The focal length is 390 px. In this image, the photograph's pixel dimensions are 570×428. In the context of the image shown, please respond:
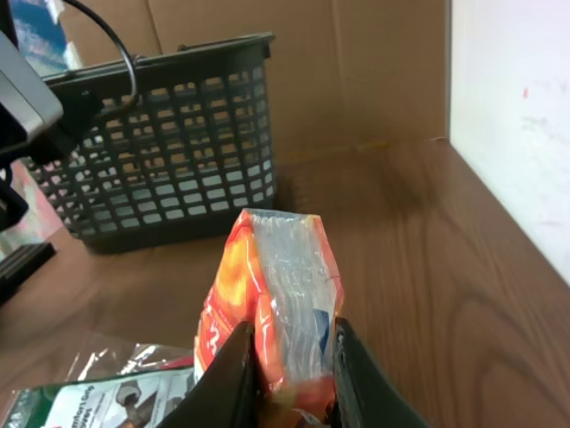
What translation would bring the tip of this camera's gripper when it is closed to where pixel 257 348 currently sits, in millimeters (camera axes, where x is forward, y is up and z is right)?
(-12, 6, -6)

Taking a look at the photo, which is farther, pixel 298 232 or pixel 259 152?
pixel 259 152

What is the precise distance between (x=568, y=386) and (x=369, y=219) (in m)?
0.333

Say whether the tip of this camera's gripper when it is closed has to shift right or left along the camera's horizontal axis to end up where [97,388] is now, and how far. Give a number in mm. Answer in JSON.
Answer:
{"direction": "left", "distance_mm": 162}

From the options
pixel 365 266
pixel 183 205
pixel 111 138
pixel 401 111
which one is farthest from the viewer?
pixel 401 111

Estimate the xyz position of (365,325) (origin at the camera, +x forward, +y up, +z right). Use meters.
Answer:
(0.401, -0.116, 0.084)

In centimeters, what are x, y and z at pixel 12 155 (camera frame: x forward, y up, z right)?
(17.8, 2.7, -12.7)

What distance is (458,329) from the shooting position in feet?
1.232

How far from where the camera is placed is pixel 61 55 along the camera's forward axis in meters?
0.875

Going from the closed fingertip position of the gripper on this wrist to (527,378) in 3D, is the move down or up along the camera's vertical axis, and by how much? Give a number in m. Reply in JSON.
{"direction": "down", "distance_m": 0.102}

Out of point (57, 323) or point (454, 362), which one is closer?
point (454, 362)

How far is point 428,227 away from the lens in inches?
21.56

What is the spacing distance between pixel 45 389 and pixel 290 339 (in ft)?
1.160

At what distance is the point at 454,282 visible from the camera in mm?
437

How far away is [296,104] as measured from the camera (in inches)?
33.83

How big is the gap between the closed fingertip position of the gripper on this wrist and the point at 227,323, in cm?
1.9

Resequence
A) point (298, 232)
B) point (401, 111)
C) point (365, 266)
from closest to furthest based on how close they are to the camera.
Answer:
point (298, 232) → point (365, 266) → point (401, 111)

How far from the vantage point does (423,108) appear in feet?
2.753

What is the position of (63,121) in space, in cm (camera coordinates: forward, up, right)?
(18.7, 4.5, -10.8)

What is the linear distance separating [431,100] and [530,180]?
0.406 meters

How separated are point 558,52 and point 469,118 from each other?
0.321 metres

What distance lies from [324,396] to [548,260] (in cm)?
47.2

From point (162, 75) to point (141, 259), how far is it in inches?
11.08

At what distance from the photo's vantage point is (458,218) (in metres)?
0.557

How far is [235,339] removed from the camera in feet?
0.265

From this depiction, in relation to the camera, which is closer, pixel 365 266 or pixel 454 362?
pixel 454 362

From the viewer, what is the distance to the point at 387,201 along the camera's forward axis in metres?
0.639
